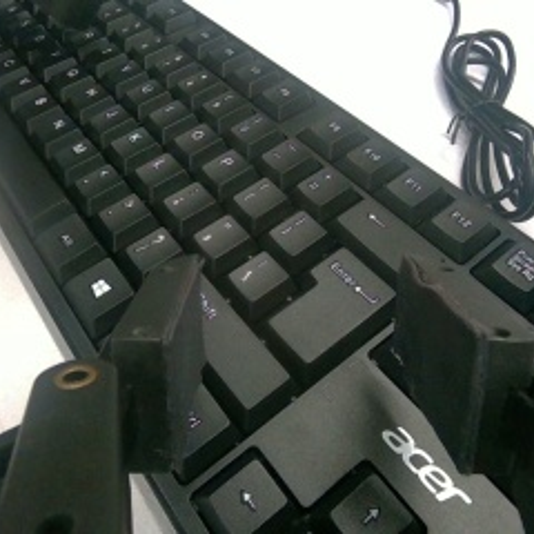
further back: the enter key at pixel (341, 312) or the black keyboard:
the black keyboard
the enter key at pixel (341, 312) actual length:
3.4 cm
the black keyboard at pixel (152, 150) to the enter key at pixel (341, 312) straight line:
9.3 cm
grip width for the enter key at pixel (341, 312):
2.0 cm
